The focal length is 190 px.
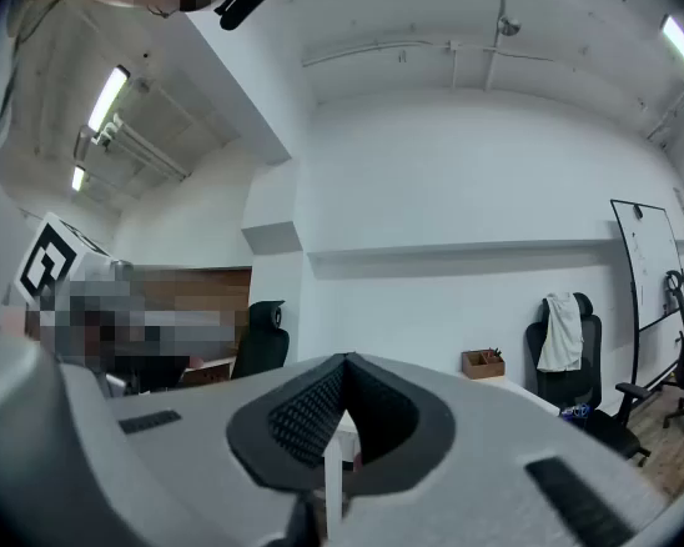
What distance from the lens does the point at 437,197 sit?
40.57 inches

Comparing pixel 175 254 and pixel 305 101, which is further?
pixel 175 254

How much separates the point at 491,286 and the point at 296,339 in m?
1.22

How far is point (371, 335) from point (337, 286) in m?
0.39

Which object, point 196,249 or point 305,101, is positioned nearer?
point 305,101

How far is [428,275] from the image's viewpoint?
111.4cm

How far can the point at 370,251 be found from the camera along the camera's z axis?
3.781 ft

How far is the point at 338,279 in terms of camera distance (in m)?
1.27

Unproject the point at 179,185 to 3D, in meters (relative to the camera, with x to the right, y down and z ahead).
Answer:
(-2.450, -1.281, 2.129)

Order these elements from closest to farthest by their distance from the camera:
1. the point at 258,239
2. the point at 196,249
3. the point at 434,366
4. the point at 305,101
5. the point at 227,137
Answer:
the point at 434,366 < the point at 258,239 < the point at 305,101 < the point at 196,249 < the point at 227,137

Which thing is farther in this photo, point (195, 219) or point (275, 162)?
point (195, 219)

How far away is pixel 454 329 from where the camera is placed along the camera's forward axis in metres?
1.01

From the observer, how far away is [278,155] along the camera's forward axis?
1.18m

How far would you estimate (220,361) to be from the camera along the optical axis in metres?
1.17

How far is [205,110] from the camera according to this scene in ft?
4.86

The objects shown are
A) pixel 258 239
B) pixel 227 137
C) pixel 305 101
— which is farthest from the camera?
pixel 227 137

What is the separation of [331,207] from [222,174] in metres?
1.58

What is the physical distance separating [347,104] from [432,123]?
87.7cm

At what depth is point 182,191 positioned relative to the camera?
2.02 meters

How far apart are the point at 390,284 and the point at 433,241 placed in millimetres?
374

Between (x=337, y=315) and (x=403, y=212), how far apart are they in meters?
0.77

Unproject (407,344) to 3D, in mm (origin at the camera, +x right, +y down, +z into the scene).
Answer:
(392, 428, 1068)

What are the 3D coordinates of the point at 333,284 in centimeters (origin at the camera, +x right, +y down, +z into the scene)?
(-5.5, 7.2, 127.6)
